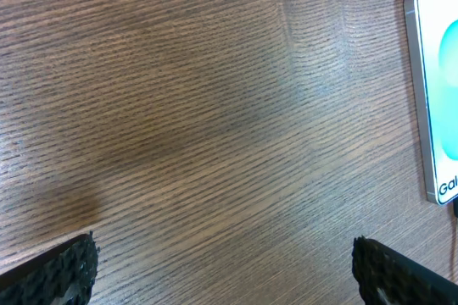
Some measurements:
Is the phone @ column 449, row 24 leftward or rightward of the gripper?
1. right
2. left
1. right
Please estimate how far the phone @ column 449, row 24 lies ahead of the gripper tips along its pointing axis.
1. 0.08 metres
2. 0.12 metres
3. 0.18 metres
2. 0.12 metres
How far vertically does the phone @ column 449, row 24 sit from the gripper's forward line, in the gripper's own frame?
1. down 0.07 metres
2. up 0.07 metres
2. up 0.07 metres
